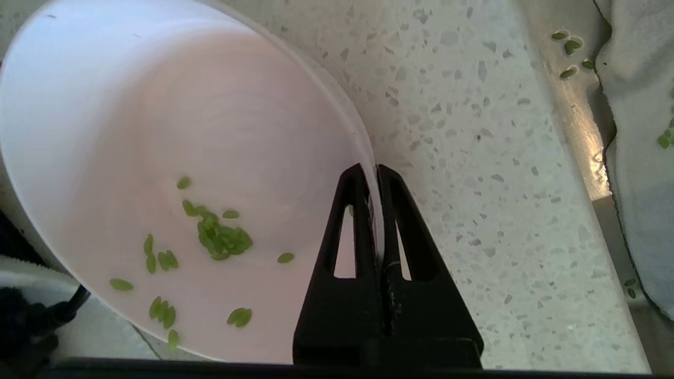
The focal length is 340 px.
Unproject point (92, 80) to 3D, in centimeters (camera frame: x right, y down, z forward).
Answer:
(-9.0, -4.0, 12.4)

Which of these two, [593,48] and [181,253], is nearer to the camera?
[181,253]

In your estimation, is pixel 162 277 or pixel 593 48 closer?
pixel 162 277

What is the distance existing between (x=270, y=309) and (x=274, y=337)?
1.3 cm

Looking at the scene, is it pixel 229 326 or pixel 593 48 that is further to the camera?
pixel 593 48

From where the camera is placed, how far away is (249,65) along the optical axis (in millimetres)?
139

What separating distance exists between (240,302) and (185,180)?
2.48 inches

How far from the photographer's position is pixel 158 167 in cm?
15.7

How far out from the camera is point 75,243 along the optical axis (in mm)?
131

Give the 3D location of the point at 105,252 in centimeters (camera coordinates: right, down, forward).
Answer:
(-9.6, 2.6, 13.9)

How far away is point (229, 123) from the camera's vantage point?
5.99 inches

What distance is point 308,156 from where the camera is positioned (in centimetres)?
15.2

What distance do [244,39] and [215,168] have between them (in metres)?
0.060

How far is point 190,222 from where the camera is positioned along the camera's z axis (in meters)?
0.163

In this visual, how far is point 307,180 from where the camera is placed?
0.157 meters

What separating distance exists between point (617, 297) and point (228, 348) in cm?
15.9

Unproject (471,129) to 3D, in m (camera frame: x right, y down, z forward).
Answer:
(0.053, -0.024, 0.134)

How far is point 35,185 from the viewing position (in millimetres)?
122

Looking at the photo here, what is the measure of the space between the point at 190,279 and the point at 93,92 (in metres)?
0.086

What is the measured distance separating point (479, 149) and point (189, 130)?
12.6cm

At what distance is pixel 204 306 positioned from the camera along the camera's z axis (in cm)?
14.9
